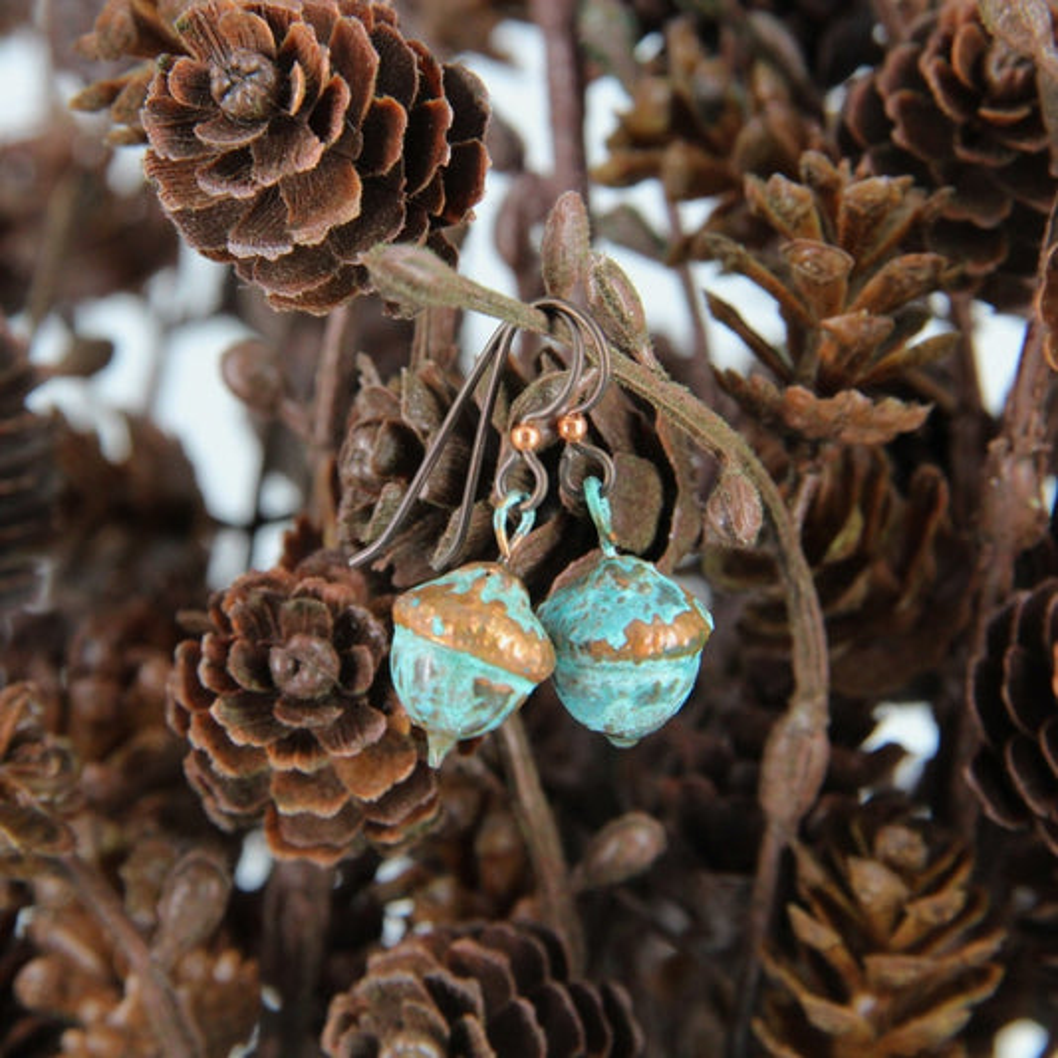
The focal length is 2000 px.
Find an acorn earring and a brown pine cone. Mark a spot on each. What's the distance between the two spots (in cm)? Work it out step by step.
Acorn earring: pixel (477, 602), depth ≈ 14.6 cm
Brown pine cone: pixel (481, 999), depth ≈ 17.3 cm
Offset across the image ≈ 3.5 cm
Depth offset = 17.3 − 14.6 = 2.7 cm
Total distance = √(offset across the image² + depth offset²) = √(3.5² + 2.7²) = 4.4 cm
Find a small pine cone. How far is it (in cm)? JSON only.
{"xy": [300, 715], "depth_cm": 16.5}
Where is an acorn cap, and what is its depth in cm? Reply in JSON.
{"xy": [622, 600], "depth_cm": 14.9}
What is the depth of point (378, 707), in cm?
16.8
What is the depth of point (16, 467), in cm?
19.9
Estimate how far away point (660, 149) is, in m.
0.204
